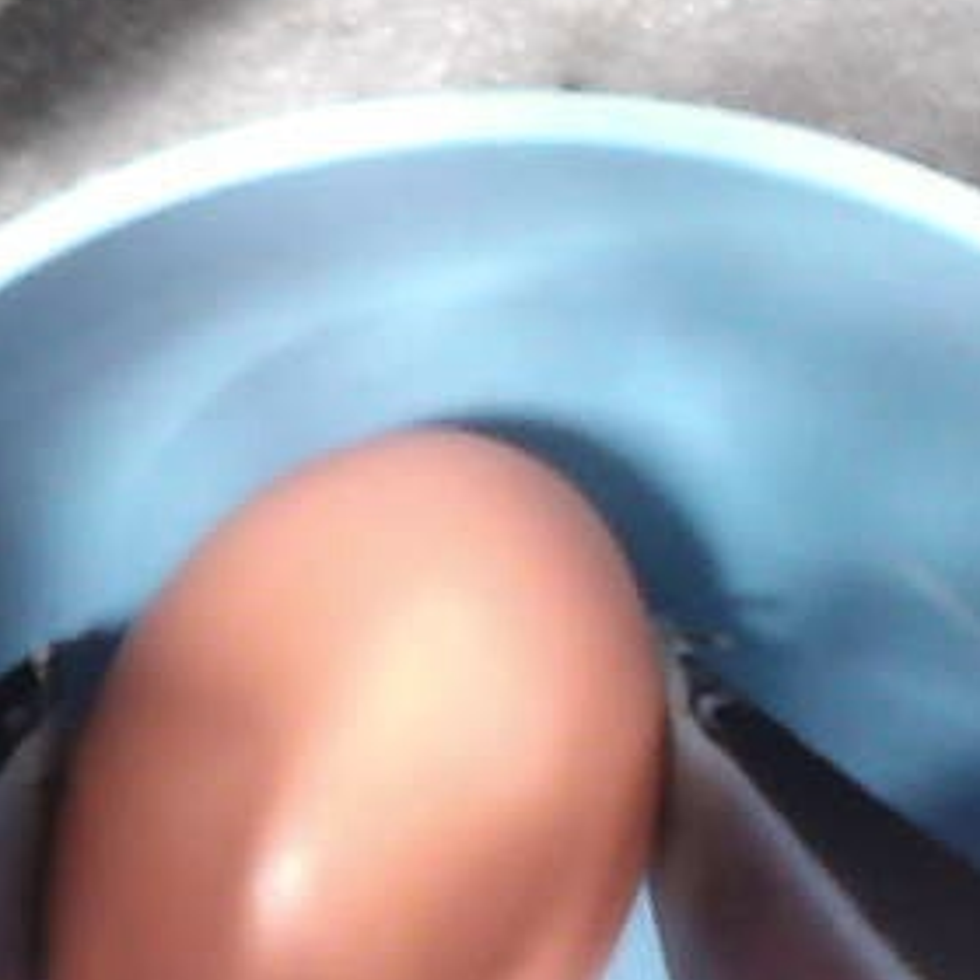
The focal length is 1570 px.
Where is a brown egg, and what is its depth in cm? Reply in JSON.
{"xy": [355, 827], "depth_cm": 10.1}
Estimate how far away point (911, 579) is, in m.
0.123
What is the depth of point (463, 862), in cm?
10.3
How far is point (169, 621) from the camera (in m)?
0.116
